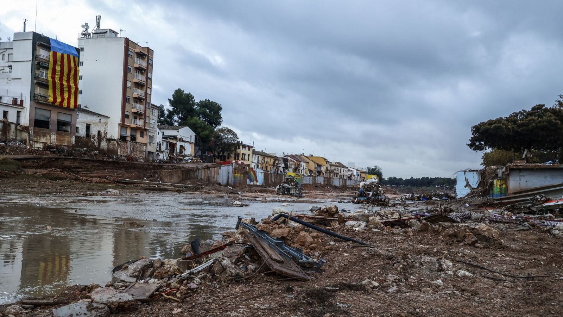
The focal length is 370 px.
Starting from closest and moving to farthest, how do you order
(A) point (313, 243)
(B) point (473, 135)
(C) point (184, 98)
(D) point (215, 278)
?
1. (D) point (215, 278)
2. (A) point (313, 243)
3. (B) point (473, 135)
4. (C) point (184, 98)

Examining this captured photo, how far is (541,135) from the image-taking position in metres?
32.8

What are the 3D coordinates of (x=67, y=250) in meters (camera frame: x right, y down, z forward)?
(-4.49, 1.93, 7.83)

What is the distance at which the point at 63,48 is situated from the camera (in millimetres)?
43594

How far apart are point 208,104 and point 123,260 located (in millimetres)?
73983

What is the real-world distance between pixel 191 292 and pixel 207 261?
3.59 feet

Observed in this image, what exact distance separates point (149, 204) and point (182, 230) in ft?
34.0

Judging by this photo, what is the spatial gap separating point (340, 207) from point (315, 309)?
920 inches

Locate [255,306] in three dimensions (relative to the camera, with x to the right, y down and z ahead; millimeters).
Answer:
(-304, 1740, 4395)

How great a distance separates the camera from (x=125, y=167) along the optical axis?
39.0m

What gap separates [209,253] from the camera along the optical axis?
6.53 meters

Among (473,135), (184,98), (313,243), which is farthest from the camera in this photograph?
(184,98)

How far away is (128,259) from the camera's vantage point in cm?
727

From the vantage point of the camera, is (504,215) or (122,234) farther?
(504,215)

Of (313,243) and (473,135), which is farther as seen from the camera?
(473,135)

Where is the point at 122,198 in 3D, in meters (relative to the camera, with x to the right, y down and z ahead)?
(-10.16, 2.58, 23.94)

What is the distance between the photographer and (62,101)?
4319cm

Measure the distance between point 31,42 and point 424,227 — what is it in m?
47.1

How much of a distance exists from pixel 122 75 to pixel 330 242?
163ft

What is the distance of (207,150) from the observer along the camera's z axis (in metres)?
73.9

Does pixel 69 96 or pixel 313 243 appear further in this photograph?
pixel 69 96

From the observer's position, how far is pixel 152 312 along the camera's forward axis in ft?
13.7

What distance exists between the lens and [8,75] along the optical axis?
4244cm
